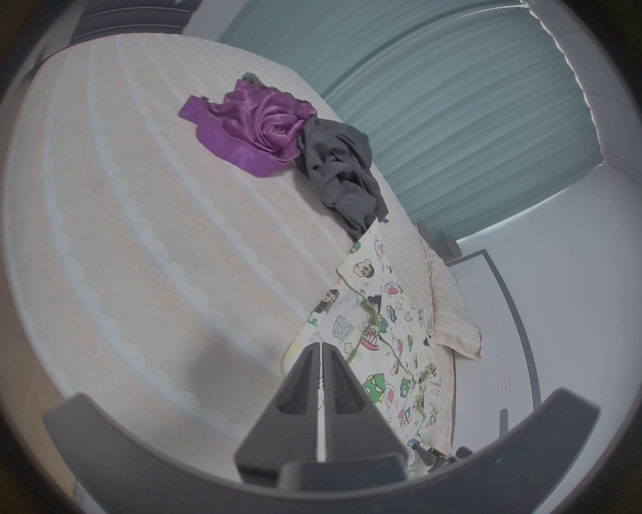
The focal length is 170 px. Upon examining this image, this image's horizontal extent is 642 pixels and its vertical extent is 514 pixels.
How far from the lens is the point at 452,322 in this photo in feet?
2.095

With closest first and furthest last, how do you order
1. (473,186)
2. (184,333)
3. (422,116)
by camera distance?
(184,333) → (422,116) → (473,186)

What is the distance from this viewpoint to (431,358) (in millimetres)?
463

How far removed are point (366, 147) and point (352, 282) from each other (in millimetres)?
337

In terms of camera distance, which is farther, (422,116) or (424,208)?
(424,208)

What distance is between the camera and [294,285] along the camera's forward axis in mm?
229

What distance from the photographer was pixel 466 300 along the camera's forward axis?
3.117 ft

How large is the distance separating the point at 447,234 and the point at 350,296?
1743 mm

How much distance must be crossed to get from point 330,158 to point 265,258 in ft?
0.767

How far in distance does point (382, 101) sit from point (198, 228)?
61.34 inches

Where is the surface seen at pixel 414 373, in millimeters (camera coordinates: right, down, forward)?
(249, 309, 373)

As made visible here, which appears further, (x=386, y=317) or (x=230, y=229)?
(x=386, y=317)

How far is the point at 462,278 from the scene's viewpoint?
109.7 cm

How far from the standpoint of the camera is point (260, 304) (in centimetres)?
18.4

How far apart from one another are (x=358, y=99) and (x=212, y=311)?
1.626m

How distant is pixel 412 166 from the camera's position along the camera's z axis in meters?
1.240

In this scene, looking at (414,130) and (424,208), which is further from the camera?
(424,208)

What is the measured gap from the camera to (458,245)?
1.402 m

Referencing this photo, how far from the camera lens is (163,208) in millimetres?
138

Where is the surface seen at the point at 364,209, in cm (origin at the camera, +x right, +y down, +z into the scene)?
(9.2, -9.9, 34.8)

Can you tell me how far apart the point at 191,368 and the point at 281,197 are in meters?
0.258

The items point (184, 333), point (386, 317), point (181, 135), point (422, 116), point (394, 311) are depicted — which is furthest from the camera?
point (422, 116)

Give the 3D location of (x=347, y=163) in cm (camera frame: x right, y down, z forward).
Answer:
(5.4, -18.8, 31.8)
